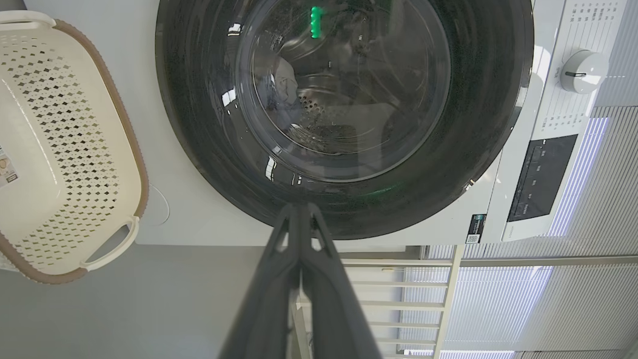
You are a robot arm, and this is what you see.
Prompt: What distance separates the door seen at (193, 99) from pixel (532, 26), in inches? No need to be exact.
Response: 16

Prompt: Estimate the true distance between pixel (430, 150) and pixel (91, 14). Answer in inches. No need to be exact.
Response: 20

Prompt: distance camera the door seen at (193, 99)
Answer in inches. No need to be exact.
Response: 15

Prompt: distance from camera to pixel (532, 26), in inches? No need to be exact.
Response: 12

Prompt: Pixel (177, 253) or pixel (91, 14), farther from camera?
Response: pixel (177, 253)

